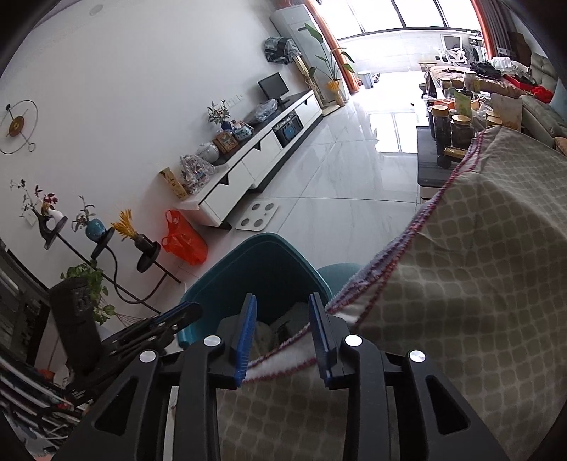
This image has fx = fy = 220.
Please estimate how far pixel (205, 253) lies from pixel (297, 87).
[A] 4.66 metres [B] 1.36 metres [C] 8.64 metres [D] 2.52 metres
D
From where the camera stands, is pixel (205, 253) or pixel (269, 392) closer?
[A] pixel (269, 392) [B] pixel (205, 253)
A
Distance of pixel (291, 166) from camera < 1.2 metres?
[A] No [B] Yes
A
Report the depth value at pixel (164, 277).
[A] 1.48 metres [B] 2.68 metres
A
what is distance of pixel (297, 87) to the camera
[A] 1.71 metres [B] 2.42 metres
B
